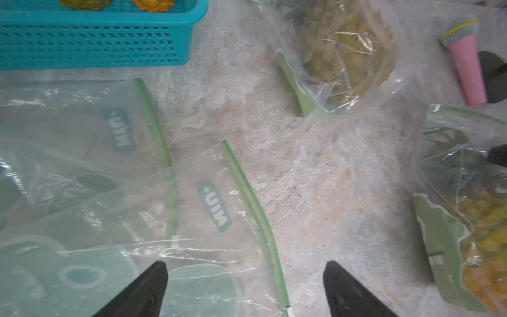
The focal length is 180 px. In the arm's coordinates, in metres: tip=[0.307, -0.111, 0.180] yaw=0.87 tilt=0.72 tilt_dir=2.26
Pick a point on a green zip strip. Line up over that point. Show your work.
Green zip strip: pixel (242, 182)
Where the gripper would land: (228, 232)
Gap right in the image: about 0.018 m
Gap up in the image: about 0.067 m
Image right, in the arm's axes = (cos(yaw), sin(yaw)) = (cos(0.87), sin(0.87)) = (0.645, 0.764)
Image up, in the arm's axes = (-sin(yaw), cos(yaw)) = (-0.764, 0.645)
Move = gap right * image right + gap up * image up = 0.018 * (0.645, 0.764) + 0.067 * (-0.764, 0.645) = (-0.040, 0.057) m
Goal = tip + move = (0.307, -0.111) + (-0.040, 0.057) = (0.267, -0.054) m
Distance to move = sqrt((-0.040)^2 + 0.057^2) = 0.070 m
Lined up before the move (within 0.02 m)? 0.070 >= 0.02, so no
